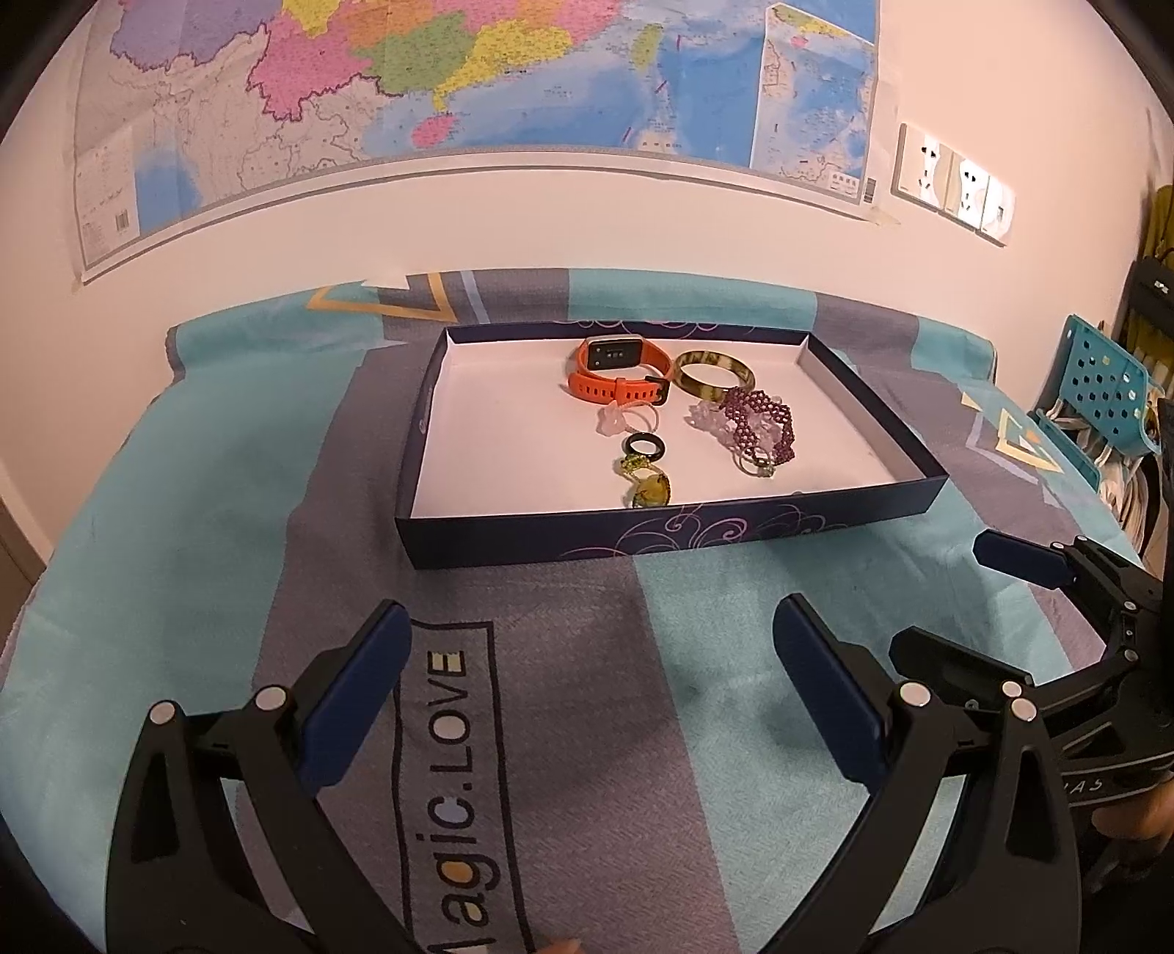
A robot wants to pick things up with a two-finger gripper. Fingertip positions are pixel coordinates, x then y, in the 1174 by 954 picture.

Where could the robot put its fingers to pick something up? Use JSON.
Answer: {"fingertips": [[701, 439], [795, 421]]}

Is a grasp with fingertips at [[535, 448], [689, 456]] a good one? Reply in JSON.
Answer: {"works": false, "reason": "misses"}

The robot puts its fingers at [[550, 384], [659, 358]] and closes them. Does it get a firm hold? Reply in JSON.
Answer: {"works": true}

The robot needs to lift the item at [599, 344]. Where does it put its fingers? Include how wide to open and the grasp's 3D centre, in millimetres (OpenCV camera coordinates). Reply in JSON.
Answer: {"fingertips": [[559, 375], [685, 390]], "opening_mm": 84, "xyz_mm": [21, -61, 295]}

